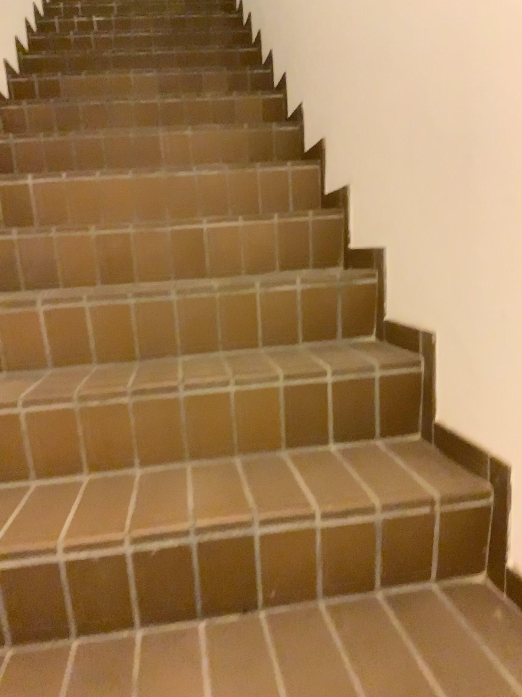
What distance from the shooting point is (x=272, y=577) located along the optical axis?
1.01 meters

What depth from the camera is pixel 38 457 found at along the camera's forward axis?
1184 millimetres

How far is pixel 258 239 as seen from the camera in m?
1.74

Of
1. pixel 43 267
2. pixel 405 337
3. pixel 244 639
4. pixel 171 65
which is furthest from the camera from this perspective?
pixel 171 65

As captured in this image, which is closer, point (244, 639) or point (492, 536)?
point (244, 639)

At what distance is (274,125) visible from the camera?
2.34 meters

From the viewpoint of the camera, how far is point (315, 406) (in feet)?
4.19

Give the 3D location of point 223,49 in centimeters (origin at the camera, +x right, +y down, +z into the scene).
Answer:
(-19, -151, 301)

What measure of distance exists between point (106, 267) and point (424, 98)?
979 millimetres

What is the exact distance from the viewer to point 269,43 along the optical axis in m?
2.82

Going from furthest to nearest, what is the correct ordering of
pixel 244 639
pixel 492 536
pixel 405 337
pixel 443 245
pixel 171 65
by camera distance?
pixel 171 65 > pixel 405 337 > pixel 443 245 > pixel 492 536 > pixel 244 639

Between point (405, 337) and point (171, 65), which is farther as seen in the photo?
point (171, 65)

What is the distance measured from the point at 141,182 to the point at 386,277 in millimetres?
962

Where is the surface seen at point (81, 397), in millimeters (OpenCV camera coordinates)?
(-367, 117, 1196)

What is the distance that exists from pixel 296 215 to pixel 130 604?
123cm

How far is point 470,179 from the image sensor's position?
104 cm

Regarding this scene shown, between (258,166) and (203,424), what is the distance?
1141 millimetres

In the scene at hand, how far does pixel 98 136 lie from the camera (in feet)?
7.50

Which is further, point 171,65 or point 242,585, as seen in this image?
point 171,65

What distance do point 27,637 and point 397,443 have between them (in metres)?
0.80

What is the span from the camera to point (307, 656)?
2.93ft

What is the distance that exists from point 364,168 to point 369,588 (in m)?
1.10

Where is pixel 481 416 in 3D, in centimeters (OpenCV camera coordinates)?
(39, 13, 102)
